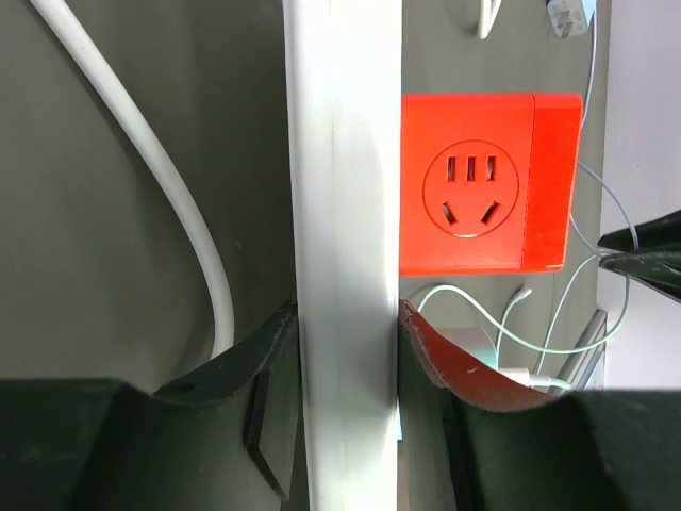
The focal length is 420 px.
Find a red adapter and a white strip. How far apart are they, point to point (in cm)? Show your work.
Red adapter: pixel (491, 159), depth ~ 13.1 cm
White strip: pixel (344, 43), depth ~ 10.1 cm
Gap across the image ~ 5.1 cm
Depth gap = 13.1 - 10.1 = 3.0 cm
Straight-line distance = sqrt(gap across the image**2 + depth gap**2) = sqrt(5.1**2 + 3.0**2) = 5.9 cm
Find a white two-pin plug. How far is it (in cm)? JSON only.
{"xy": [570, 16], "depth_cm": 34.3}
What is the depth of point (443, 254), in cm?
13.6
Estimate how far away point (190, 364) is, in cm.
15.7
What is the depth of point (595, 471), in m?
0.032
